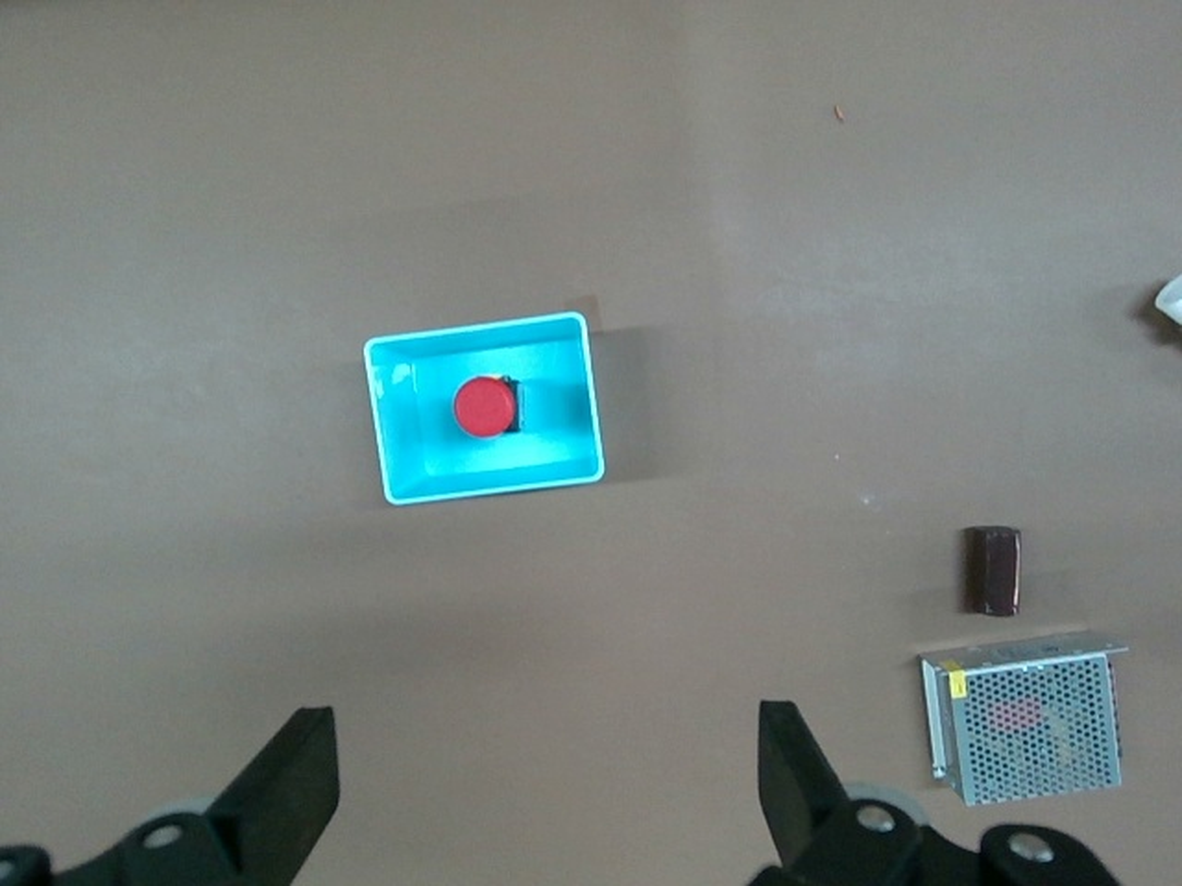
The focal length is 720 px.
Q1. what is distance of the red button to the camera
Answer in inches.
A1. 17.7 in.

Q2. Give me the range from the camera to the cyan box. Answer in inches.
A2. 18.9 in.

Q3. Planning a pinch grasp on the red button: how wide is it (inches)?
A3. 1.6 in.

